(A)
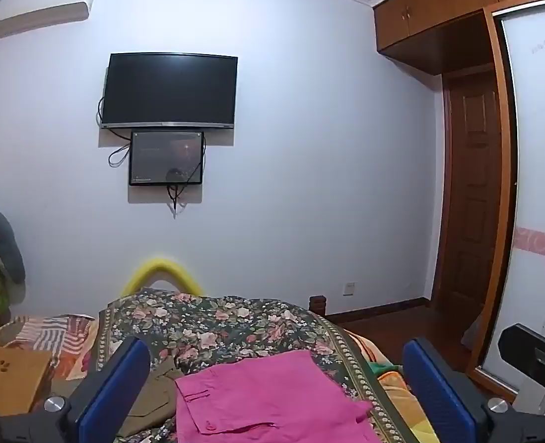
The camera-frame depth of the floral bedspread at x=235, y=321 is 0.91 metres.
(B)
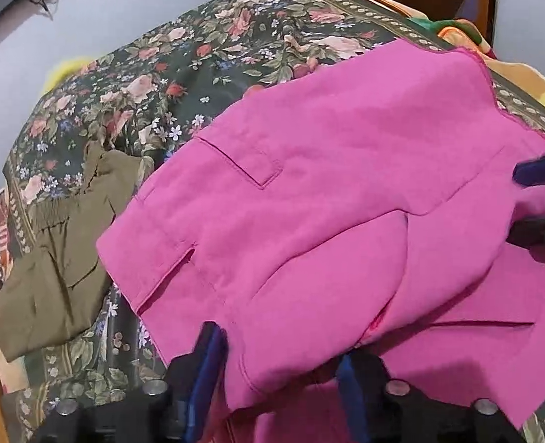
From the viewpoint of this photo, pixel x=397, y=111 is 0.19 metres away.
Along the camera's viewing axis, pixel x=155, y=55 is 0.51 metres out.
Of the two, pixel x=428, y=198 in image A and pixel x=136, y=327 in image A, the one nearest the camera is pixel x=136, y=327 in image A.
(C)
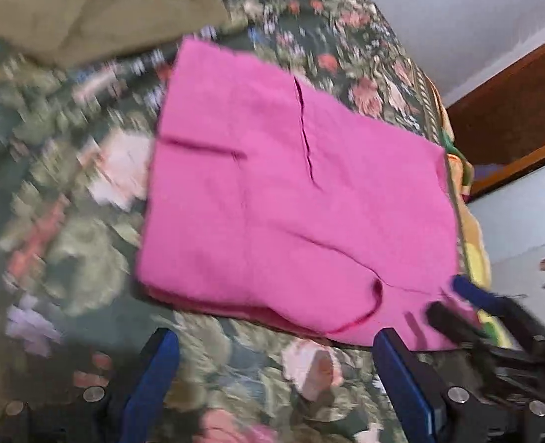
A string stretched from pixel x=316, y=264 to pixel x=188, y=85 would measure 0.14 metres.
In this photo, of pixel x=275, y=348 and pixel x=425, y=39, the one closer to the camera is pixel x=275, y=348.
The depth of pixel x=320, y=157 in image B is 0.16 metres.
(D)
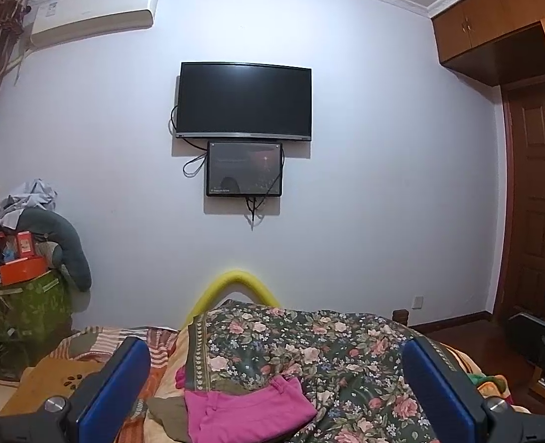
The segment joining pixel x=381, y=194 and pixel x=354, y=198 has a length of 0.19 metres.
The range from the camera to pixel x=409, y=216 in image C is 0.28 metres.
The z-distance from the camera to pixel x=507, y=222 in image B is 0.11 metres.
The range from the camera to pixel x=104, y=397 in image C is 0.06 metres.
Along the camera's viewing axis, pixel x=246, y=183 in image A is 1.78 metres out.
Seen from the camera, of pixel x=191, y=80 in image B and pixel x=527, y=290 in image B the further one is pixel x=191, y=80 in image B.
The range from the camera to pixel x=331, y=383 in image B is 0.10 metres.
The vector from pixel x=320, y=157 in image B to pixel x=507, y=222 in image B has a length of 0.10 metres.
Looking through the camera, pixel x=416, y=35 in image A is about 1.59 metres away.
